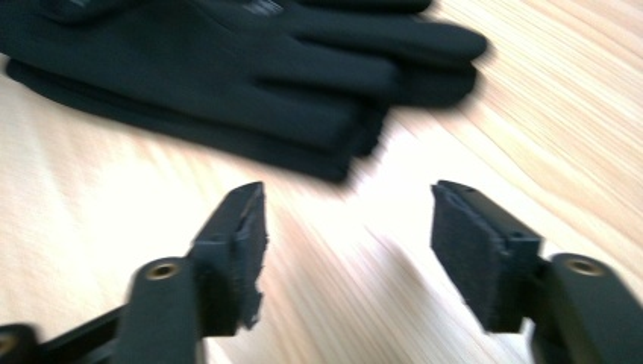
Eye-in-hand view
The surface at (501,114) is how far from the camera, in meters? About 0.151 meters.
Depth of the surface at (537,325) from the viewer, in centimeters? About 6.5 centimeters.
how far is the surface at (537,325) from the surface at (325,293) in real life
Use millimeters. About 67 millimeters.
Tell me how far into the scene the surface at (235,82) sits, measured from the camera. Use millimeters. About 142 millimeters.
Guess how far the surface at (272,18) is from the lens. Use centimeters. About 15.0 centimeters.
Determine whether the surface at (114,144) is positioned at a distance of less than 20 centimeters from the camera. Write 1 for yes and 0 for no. 1
